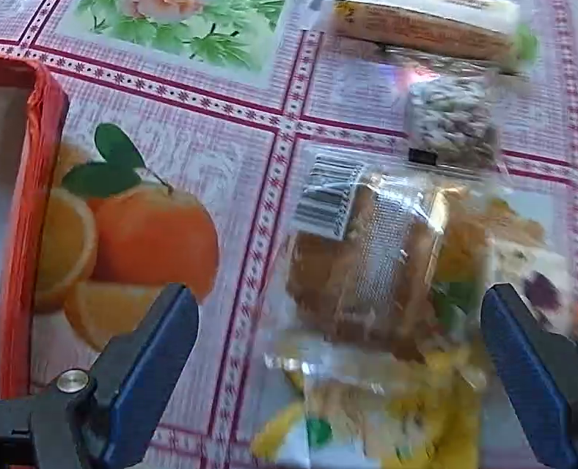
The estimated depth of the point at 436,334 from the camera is 5.4 inches.
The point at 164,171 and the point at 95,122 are 1.4 inches apart.
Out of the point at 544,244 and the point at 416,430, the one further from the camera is the point at 544,244.
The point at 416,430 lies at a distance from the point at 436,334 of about 1.2 inches.
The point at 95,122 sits 6.3 inches from the camera.
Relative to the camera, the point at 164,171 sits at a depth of 6.3 inches.
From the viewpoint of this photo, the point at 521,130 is 6.5 inches away.
